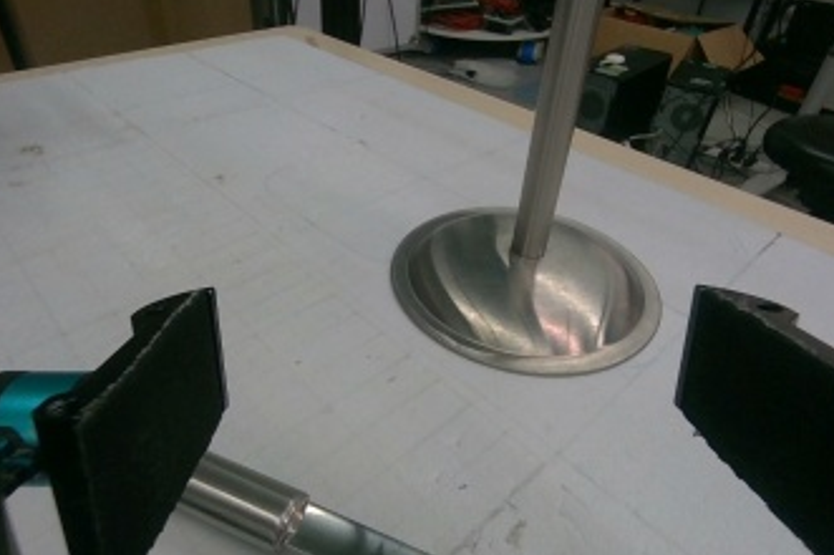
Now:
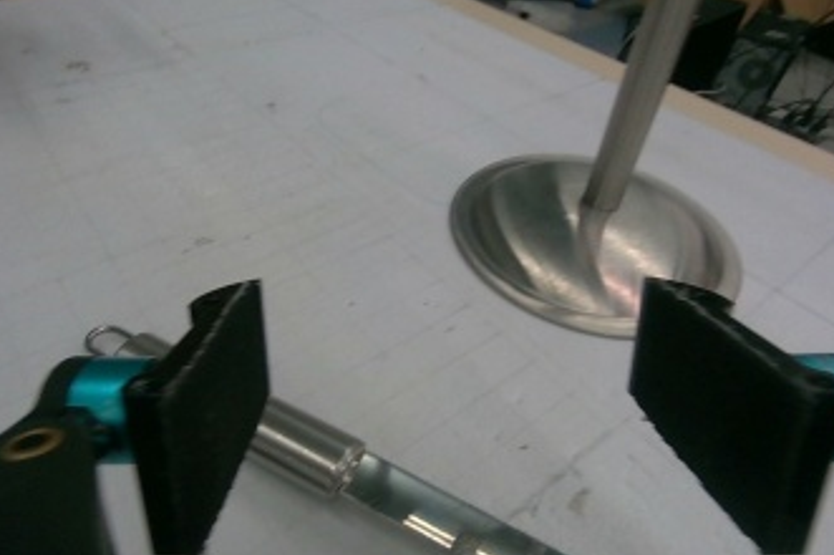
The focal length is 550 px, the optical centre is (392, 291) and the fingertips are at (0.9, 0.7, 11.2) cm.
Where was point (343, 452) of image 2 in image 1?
[287, 504]
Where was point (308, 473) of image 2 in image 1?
[253, 527]
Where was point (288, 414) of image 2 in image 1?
[233, 472]
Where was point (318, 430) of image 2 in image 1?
[263, 485]
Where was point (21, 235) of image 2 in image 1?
out of view
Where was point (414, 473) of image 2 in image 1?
[358, 520]
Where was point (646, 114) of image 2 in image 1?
[558, 161]
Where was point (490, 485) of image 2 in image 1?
[431, 526]
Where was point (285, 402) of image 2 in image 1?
[232, 461]
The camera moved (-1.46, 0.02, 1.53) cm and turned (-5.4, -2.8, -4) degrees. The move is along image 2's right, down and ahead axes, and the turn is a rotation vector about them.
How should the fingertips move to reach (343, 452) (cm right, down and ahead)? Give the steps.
Same point in image 1: (287, 504)
Lens distortion: small
Without the rotation = (287, 504) rotated by (5.4, 2.8, 4) degrees = (305, 438)
Parallax in x = 305 - 343 = -38 px
Pixels from centre = 305 - 392 = -87 px
Depth = (focal length * move right - pixels from centre * move ahead) / parallax = (550 * (-1.46) - (-87) * 1.53) / (-38) = (-803 - (-133.11)) / (-38) = -669.89 / (-38) = 17.6 cm
Right of the camera = (x - centre x) * depth / focal length = (343 - 392) * 17.6 / 550 = -1.6 cm
Down from the camera = (y - centre y) * depth / focal length = (452 - 291) * 17.6 / 550 = 5.2 cm
From the fingertips = (right, down, depth) - fingertips = (-1.6, 5.2, 17.6) - (0.9, 0.7, 11.2) = (-2.5, 4.5, 6.4) cm
Would the fingertips close on that exact spot? no
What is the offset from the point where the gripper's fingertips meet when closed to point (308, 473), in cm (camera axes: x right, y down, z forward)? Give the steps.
Same point in image 1: (253, 527)
Lens distortion: small
Without the rotation = (253, 527) rotated by (5.4, 2.8, 4) degrees = (272, 457)
Parallax in x = 272 - 308 = -36 px
Pixels from centre = 272 - 392 = -120 px
Depth = (focal length * move right - pixels from centre * move ahead) / parallax = (550 * (-1.46) - (-120) * 1.53) / (-36) = (-803 - (-183.6)) / (-36) = -619.4 / (-36) = 17.2 cm
Right of the camera = (x - centre x) * depth / focal length = (308 - 392) * 17.2 / 550 = -2.6 cm
Down from the camera = (y - centre y) * depth / focal length = (473 - 291) * 17.2 / 550 = 5.7 cm
From the fingertips = (right, down, depth) - fingertips = (-2.6, 5.7, 17.2) - (0.9, 0.7, 11.2) = (-3.5, 5.0, 6.0) cm
Would the fingertips close on that exact spot? no
